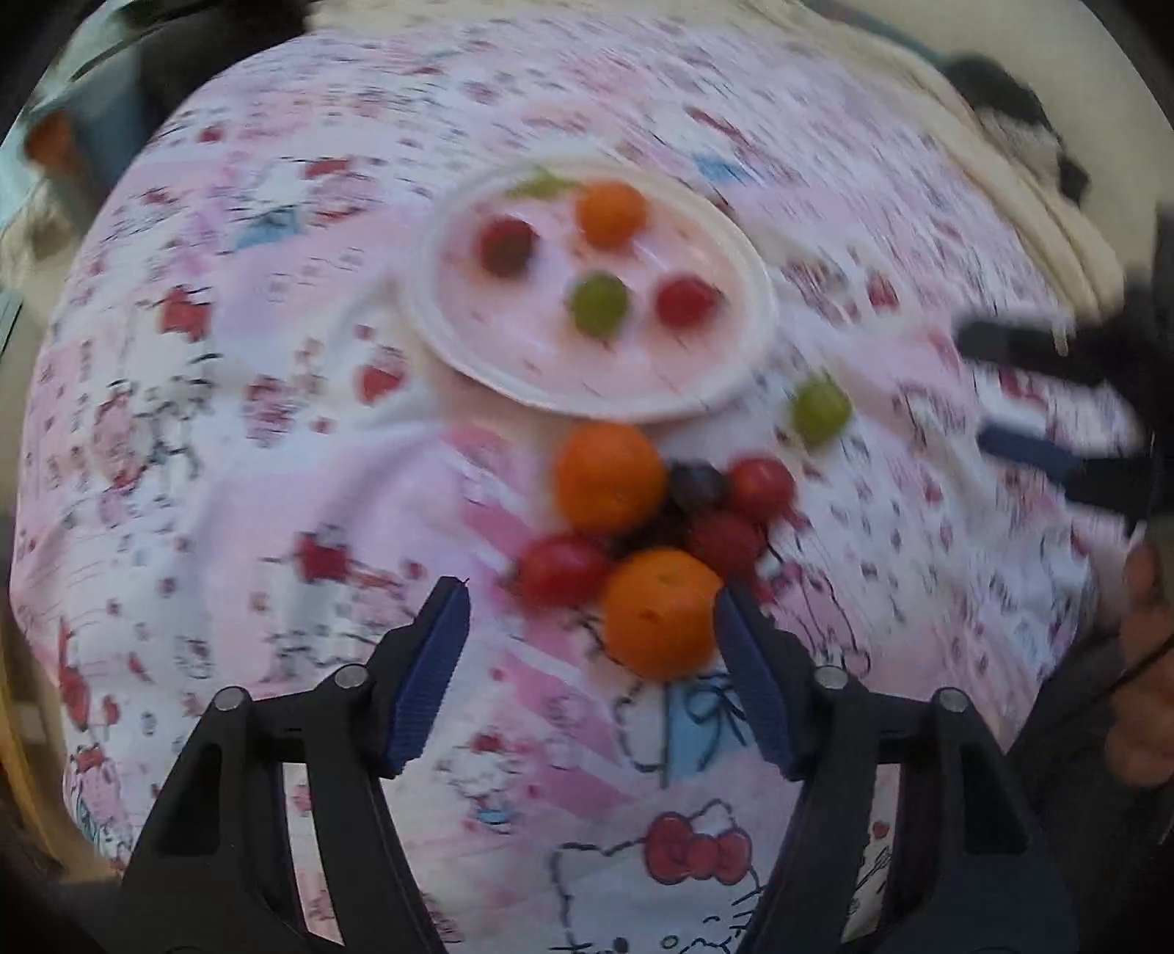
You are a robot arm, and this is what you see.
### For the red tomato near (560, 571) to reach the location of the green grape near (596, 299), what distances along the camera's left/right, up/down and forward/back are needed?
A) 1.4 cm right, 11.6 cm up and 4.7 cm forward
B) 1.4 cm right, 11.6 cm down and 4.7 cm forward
A) 1.4 cm right, 11.6 cm up and 4.7 cm forward

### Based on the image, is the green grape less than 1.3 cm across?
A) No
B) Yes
A) No

